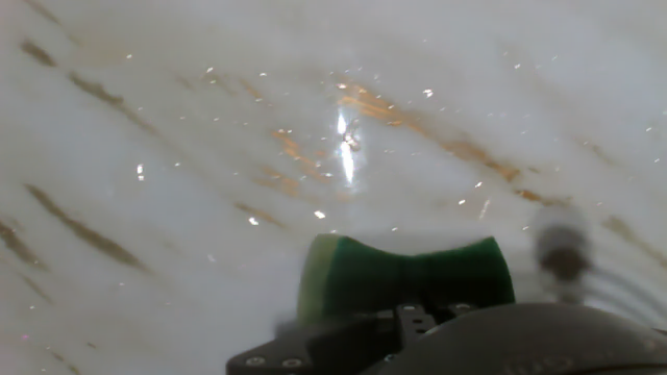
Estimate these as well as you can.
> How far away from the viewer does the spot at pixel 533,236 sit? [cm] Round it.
about 24 centimetres
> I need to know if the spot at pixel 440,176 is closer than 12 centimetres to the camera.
no
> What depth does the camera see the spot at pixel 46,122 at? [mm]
about 237 millimetres
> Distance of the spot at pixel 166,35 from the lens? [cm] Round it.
about 24 centimetres
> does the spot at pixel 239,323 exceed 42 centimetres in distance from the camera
no
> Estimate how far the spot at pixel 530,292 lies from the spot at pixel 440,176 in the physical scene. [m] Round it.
about 0.07 metres
